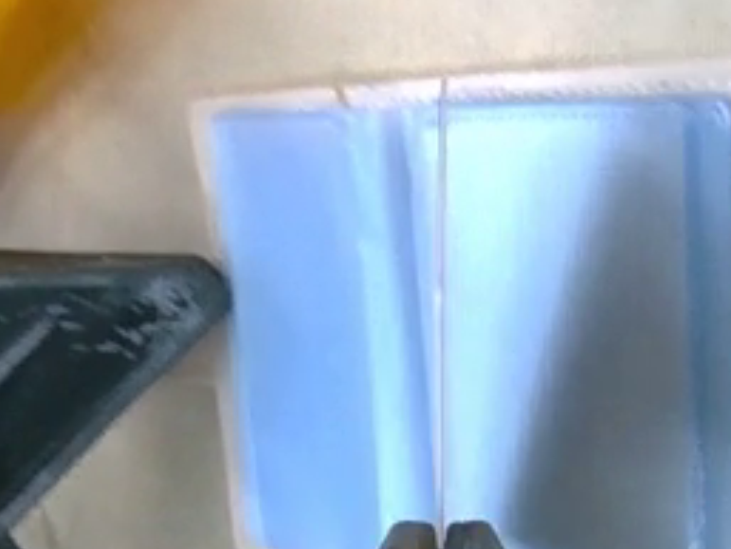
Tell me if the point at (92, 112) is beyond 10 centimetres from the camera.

Yes.

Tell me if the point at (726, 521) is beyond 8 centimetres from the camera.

Yes.

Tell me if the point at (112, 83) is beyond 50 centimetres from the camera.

No.

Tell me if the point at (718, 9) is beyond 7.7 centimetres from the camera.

Yes.

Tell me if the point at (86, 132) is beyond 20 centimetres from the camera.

Yes.

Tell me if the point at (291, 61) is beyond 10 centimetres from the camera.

Yes.

